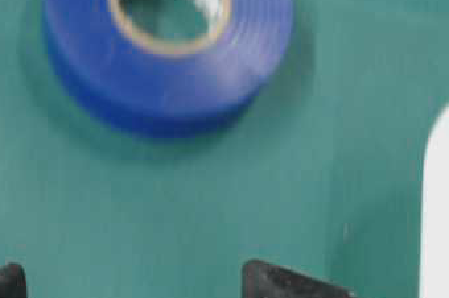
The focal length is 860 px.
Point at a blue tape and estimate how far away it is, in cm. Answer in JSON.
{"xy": [151, 92], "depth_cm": 24.3}
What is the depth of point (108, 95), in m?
0.241
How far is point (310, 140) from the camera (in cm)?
26.9
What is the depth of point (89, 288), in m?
0.245
